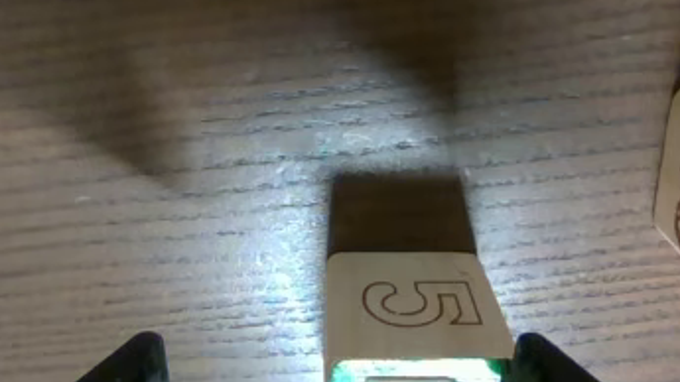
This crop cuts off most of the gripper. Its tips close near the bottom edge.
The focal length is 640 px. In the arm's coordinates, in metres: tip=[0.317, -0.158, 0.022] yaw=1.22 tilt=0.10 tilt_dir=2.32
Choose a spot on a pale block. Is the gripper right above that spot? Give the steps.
Pale block: pixel (416, 343)
Where the gripper would land: (324, 338)
Offset right in the picture ~ 0.014 m
Offset up in the picture ~ 0.000 m
Picture right, in the arm's axes = (cos(yaw), sin(yaw)) = (cos(1.22), sin(1.22)) = (0.344, 0.939)
Picture up, in the arm's axes = (-sin(yaw), cos(yaw)) = (-0.939, 0.344)
Move = offset right * picture right + offset up * picture up = 0.014 * (0.344, 0.939) + 0.000 * (-0.939, 0.344) = (0.005, 0.013) m
Target = tip + move = (0.317, -0.158) + (0.005, 0.013) = (0.322, -0.145) m
Distance to move = sqrt(0.005**2 + 0.013**2) = 0.014 m
Lined up (within 0.02 m)? 0.014 < 0.02, so yes
